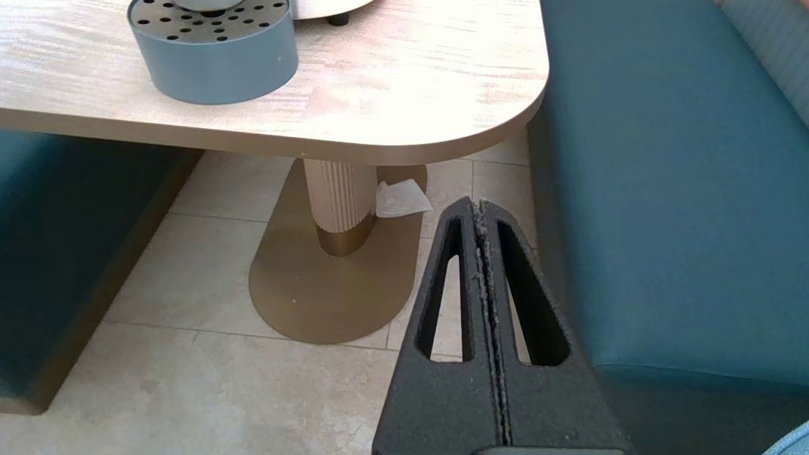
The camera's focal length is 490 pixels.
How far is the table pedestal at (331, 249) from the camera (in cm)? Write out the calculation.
Physical span ≈ 37.9 cm
Opposite edges: (261, 241), (416, 260)
Apparent span = √((416 - 261)² + (260 - 241)²) = 156 px
Distance from the camera = focal length · physical span / apparent span = 490 · 37.9 / 156 = 119.0 cm
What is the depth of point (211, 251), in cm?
115.4
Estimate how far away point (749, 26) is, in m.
1.138
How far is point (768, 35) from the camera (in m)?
1.061
